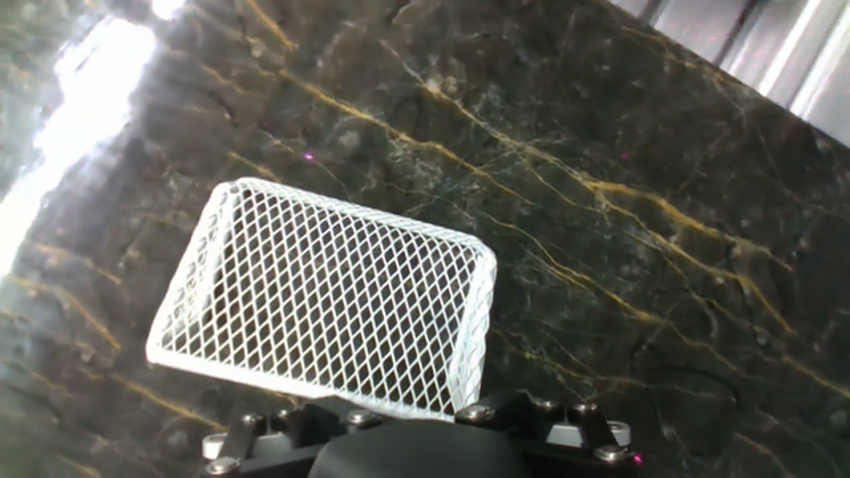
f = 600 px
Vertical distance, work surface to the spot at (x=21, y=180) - 0.0 inches
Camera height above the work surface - 10.2 inches
